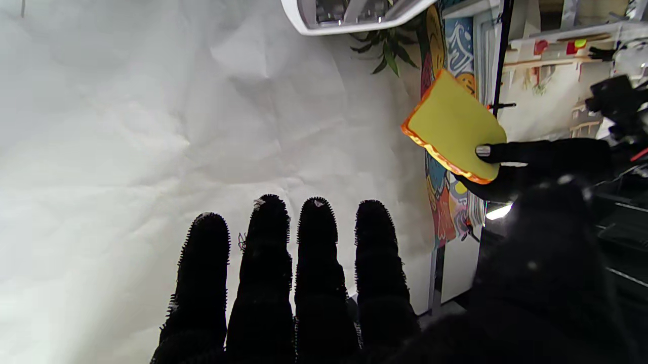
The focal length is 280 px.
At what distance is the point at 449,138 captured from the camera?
32.9 cm

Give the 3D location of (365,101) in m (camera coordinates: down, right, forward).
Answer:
(-0.292, 0.170, 0.966)

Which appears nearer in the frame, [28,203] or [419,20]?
[28,203]

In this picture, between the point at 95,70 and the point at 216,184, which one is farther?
the point at 216,184

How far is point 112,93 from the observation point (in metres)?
0.621

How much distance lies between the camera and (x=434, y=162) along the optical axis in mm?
1201

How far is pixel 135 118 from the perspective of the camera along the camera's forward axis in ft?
2.190

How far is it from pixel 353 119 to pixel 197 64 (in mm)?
502

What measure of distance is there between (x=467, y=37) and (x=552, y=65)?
6.838ft

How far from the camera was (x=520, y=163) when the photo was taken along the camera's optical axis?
0.327 m

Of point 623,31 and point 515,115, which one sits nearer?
point 623,31

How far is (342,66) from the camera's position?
0.931 meters

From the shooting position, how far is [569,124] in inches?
111.04

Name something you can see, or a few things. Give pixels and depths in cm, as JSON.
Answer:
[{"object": "held slice", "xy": [451, 126], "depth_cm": 33.4}]

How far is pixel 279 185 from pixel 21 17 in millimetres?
649

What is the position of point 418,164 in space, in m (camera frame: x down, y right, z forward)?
(-0.086, 0.416, 1.135)

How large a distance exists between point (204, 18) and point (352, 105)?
0.505 m

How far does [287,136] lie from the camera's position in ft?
2.870
